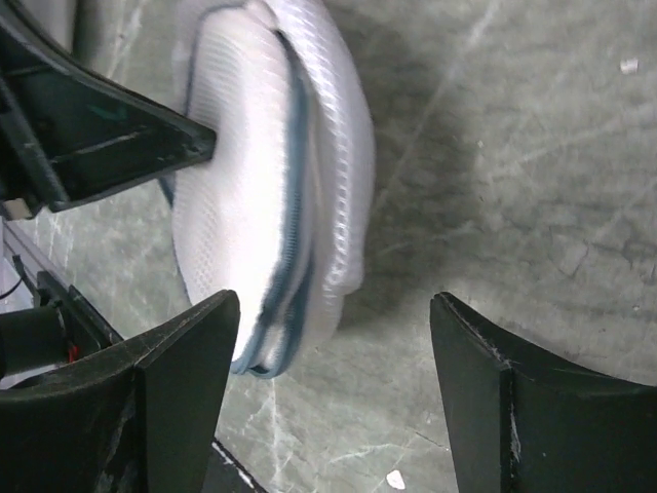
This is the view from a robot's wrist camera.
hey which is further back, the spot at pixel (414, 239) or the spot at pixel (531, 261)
spot at pixel (414, 239)
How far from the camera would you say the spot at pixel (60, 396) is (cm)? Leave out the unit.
6.3
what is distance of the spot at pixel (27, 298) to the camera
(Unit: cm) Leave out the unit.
56.5
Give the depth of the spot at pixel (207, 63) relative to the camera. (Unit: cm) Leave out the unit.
21.4
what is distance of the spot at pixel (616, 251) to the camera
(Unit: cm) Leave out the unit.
12.7
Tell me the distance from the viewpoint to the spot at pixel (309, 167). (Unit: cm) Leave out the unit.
14.3
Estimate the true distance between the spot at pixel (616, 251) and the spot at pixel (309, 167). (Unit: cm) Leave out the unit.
9.7
